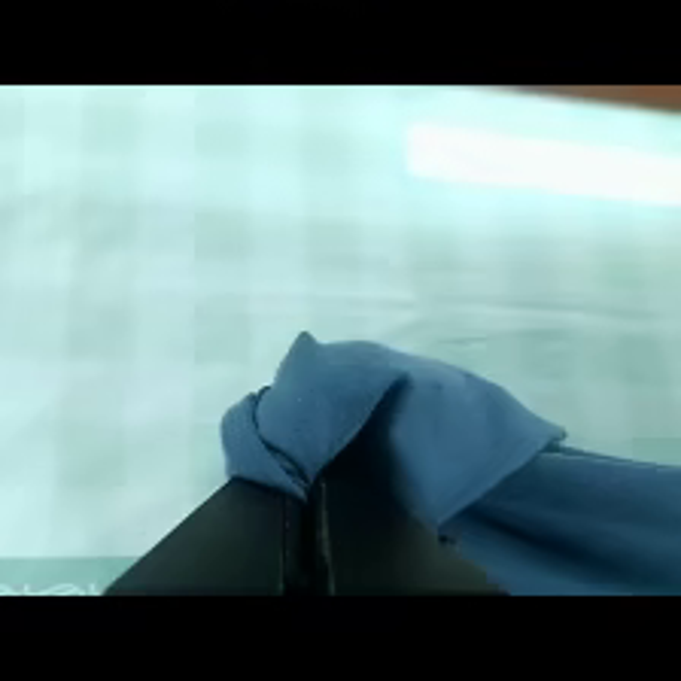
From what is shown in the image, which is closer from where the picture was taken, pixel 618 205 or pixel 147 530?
pixel 147 530

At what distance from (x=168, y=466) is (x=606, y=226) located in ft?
1.272

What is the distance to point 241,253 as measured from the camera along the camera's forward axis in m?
0.503

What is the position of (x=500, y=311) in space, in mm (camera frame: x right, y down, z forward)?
(133, -30, 531)

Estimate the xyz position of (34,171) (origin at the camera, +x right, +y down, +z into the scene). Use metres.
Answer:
(-0.189, -0.121, 0.490)

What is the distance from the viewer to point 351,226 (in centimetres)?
53.0

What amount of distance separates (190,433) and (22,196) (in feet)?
0.639

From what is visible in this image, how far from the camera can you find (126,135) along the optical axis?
0.517 m

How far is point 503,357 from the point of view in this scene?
0.518 m

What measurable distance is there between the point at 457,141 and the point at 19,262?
0.341 meters

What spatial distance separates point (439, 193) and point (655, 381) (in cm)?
21.3

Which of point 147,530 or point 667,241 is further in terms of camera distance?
point 667,241

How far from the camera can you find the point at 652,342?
21.64 inches

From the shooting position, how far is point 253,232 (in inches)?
20.11

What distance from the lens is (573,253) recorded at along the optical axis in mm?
564

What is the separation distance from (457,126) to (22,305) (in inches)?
14.09

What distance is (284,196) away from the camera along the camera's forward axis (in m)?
0.527

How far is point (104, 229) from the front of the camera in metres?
0.487

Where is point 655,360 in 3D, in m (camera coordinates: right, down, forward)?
(0.252, 0.006, 0.545)

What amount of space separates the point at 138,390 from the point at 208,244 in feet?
0.375
